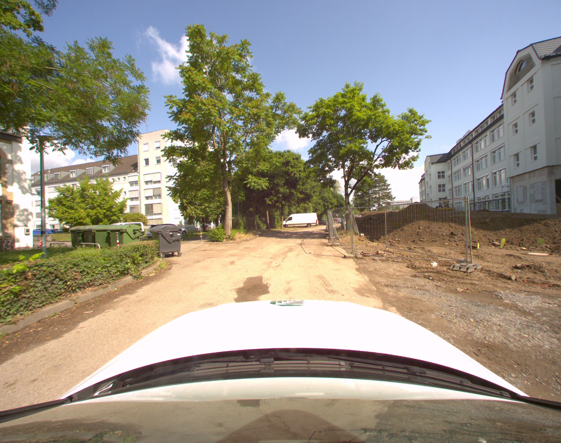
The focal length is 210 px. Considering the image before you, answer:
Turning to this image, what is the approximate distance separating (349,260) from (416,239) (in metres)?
5.55

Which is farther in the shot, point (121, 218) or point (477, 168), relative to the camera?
point (477, 168)

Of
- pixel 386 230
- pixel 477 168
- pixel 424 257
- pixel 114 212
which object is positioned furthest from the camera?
pixel 477 168

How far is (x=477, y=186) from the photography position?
45.1 metres

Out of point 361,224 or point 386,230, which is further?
point 361,224

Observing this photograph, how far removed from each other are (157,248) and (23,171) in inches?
663

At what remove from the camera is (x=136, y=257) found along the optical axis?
19.4 feet

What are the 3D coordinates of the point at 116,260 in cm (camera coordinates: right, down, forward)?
(-409, 97, 512)

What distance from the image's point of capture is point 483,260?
6733 mm

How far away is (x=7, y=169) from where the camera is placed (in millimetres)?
14598

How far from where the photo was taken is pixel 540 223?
9054 mm

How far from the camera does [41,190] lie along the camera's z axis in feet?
51.2

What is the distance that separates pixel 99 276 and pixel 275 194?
853 inches

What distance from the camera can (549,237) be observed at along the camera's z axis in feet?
27.1

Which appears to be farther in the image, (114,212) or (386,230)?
(114,212)

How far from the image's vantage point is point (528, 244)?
8.47 metres

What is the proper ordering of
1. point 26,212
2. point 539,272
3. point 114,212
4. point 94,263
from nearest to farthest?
point 94,263
point 539,272
point 26,212
point 114,212

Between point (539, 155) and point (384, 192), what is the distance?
47397mm

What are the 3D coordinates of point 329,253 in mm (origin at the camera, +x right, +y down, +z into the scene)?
(1972, 1434, 9141)

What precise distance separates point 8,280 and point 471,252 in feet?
39.3

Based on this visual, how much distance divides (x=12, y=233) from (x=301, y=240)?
20012mm

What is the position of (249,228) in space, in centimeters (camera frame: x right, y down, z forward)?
(-353, 89, 2148)

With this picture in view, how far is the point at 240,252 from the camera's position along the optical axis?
10180 mm
